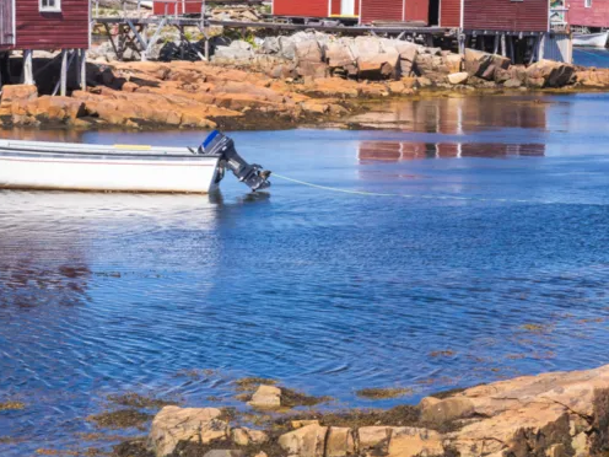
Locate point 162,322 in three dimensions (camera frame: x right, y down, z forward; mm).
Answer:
(-1771, 1171, 18339)

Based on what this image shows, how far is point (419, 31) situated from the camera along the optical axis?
7561cm

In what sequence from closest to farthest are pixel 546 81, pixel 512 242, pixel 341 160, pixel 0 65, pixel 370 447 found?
pixel 370 447 → pixel 512 242 → pixel 341 160 → pixel 0 65 → pixel 546 81

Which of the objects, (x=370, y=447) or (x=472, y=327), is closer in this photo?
(x=370, y=447)

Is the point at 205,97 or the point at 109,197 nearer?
the point at 109,197

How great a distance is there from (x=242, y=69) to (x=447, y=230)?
127 ft

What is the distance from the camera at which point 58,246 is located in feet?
79.9

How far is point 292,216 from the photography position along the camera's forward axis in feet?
93.8

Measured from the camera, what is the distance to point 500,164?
1559 inches

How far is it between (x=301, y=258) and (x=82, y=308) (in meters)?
5.34

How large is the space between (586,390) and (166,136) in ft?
105

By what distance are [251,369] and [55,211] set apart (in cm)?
1338

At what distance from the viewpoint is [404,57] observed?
222ft

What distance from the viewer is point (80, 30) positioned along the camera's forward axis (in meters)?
47.6

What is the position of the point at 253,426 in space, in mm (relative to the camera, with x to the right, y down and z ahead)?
(-461, 1793, 13321)

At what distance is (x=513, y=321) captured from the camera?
61.6 feet

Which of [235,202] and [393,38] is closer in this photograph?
[235,202]

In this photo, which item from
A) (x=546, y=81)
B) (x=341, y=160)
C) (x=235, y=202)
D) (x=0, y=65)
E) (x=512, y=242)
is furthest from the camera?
(x=546, y=81)

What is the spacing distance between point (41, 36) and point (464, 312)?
98.2ft

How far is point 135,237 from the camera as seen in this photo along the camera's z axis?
25.5 m

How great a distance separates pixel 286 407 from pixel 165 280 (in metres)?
7.61

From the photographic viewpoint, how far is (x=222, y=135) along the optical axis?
31.3m

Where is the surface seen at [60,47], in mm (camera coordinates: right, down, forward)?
(-7898, -5869, 47290)
